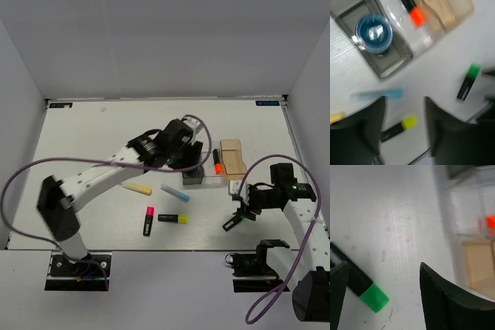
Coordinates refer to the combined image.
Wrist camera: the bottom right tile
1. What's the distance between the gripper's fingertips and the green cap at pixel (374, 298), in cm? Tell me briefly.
About 10cm.
